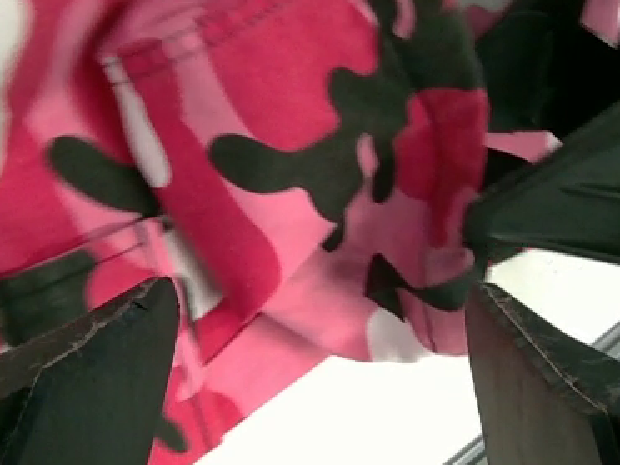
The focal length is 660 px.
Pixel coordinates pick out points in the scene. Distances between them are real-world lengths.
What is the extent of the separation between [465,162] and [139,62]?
133 millimetres

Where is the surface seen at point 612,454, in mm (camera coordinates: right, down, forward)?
(31, 23, 66)

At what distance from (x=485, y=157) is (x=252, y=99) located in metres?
0.101

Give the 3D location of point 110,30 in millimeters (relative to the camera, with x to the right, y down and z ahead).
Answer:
(-62, -63, 205)

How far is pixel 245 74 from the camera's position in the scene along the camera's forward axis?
216mm

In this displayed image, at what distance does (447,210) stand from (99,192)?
0.447 ft

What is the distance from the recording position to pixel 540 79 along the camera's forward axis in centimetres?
28.8

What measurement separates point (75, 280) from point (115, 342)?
0.113m

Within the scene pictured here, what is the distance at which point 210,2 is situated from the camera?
0.205m

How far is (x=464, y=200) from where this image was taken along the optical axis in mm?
265

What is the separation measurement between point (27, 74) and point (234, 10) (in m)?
0.065

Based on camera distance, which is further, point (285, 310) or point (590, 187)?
point (285, 310)

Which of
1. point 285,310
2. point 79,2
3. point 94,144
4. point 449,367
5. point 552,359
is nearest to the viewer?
point 552,359

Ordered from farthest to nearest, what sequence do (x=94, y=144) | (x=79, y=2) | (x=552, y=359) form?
(x=94, y=144), (x=79, y=2), (x=552, y=359)

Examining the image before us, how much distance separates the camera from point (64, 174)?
215 mm

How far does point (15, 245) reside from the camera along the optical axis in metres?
0.210

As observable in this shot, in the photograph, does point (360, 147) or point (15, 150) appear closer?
point (15, 150)

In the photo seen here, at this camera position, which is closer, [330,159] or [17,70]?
[17,70]

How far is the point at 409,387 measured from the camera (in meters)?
0.400

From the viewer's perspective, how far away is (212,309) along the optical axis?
0.264 metres

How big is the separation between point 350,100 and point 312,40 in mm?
29

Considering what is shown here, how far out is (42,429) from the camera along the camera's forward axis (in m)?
0.087

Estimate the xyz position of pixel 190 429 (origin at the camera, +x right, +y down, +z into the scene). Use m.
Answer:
(-0.047, 0.079, 0.265)
